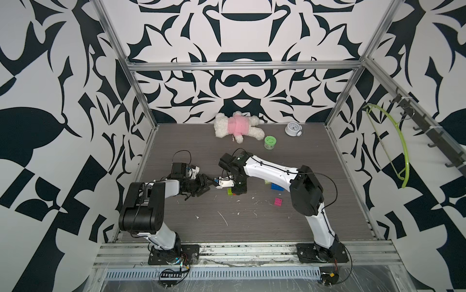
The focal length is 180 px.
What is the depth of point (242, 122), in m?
1.108
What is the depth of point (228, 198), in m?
0.906
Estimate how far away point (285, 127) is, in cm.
120.4
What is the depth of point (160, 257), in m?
0.686
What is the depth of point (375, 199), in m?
0.913
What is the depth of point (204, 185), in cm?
84.3
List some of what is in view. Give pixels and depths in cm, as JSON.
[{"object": "pink lego brick", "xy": [278, 201], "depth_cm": 87.9}, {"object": "white alarm clock", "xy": [293, 129], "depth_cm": 116.0}, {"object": "green lidded jar", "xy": [270, 141], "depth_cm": 107.9}, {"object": "white teddy bear pink shirt", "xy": [237, 125], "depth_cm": 109.8}]
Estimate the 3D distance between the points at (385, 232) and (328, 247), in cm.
40.3
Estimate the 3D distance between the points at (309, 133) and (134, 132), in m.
1.069
